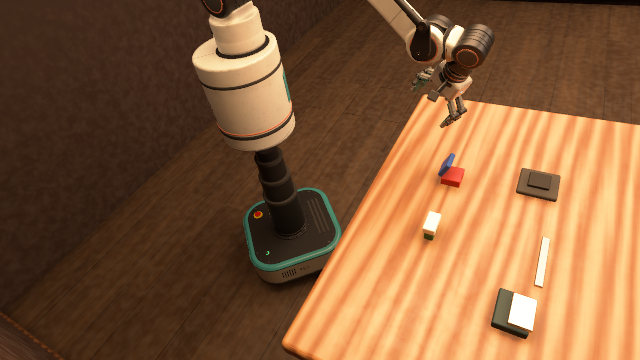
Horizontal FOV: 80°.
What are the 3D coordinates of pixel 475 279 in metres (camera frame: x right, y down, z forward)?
(0.365, 0.233, 0.899)

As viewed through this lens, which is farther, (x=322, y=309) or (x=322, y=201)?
(x=322, y=201)

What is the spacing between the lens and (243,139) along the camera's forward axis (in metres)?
1.381

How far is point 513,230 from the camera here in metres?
0.977

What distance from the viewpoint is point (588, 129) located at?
46.97 inches

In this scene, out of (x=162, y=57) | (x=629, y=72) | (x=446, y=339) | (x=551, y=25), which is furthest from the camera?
(x=551, y=25)

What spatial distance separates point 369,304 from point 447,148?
0.592 m

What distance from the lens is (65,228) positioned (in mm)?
2257

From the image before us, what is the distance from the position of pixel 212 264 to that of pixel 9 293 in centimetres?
110.3

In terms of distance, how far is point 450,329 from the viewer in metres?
0.826

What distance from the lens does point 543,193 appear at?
1026 mm

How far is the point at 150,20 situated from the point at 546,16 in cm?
336.0

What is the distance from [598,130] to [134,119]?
2.450m

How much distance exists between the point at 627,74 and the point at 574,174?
2.333 m

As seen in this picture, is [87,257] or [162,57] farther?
[162,57]

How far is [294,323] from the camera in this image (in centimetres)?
89.0

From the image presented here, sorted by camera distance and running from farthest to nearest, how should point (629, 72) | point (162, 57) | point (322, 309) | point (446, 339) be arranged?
1. point (629, 72)
2. point (162, 57)
3. point (322, 309)
4. point (446, 339)

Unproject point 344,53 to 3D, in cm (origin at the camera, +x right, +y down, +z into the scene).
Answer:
(22.9, -118.2, 358.0)

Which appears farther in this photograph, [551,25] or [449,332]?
[551,25]

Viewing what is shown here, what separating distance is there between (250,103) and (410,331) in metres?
0.851

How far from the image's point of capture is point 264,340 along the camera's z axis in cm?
174.8

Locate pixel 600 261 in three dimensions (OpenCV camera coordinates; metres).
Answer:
(0.647, 0.188, 0.884)

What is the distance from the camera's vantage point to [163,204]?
8.168ft
